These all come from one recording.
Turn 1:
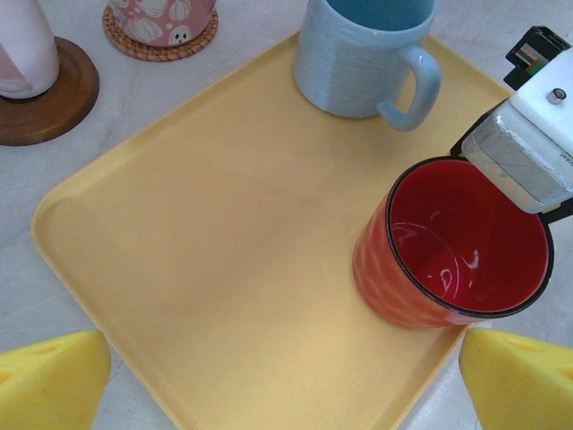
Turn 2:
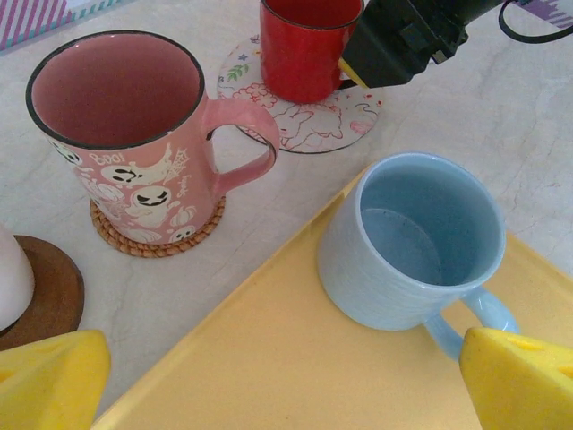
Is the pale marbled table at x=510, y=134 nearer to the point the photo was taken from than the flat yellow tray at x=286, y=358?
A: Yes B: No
B: No
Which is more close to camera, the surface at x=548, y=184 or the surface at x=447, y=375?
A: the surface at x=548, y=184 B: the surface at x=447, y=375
B: the surface at x=447, y=375
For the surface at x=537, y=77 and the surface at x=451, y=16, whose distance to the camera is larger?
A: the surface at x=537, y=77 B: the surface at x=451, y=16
A: the surface at x=537, y=77
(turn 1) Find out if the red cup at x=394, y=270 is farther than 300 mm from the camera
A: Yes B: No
B: No
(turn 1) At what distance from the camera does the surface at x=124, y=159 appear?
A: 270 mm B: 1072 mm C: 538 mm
A: 270 mm
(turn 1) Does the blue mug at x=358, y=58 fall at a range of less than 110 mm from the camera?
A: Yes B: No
B: No
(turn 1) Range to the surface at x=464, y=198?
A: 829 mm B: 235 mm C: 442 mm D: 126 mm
B: 235 mm
